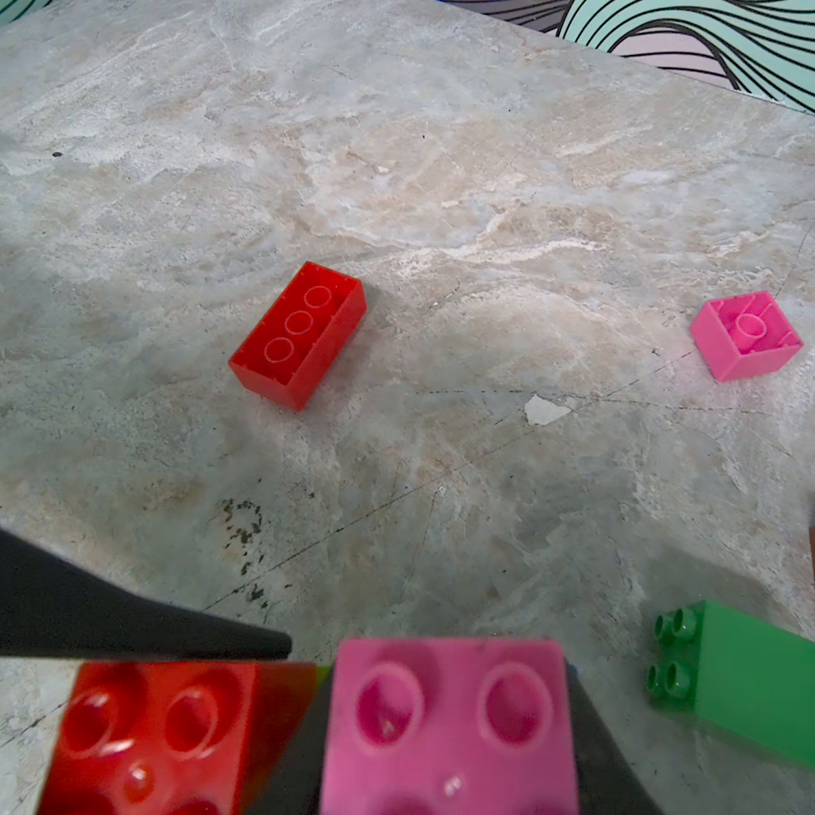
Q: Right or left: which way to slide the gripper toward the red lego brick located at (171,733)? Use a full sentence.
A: To grasp the red lego brick located at (171,733), the jaws have to slide left.
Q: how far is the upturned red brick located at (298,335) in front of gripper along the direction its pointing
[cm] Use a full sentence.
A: Looking down the gripper's axis, the fingertips are behind the upturned red brick located at (298,335) by 13.3 centimetres.
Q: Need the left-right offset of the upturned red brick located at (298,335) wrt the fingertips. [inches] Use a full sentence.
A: For the fingers to line up with the upturned red brick located at (298,335), the hand should shift 2.6 inches left.
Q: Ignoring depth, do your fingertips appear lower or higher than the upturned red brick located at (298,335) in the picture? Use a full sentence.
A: In the picture, the fingertips appear lower than the upturned red brick located at (298,335).
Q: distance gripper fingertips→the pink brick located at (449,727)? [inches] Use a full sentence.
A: The separation between the fingertips and the pink brick located at (449,727) measures 1.7 inches.
